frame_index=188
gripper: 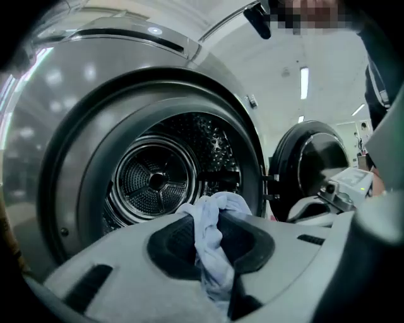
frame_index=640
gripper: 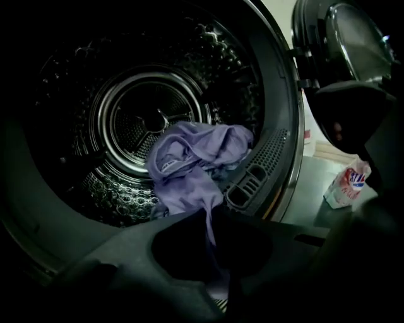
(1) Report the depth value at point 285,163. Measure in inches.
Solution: 5.9 inches.
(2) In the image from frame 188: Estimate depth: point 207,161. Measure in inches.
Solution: 22.5 inches.
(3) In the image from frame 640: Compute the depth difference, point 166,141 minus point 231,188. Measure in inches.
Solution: 1.5 inches.
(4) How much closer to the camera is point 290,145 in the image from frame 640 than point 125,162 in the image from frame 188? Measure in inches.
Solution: 9.8 inches.
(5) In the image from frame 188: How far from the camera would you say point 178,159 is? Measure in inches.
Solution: 24.5 inches.
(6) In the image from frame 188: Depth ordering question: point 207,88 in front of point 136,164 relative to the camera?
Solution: Yes.
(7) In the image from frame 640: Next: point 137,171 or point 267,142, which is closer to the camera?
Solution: Point 267,142.
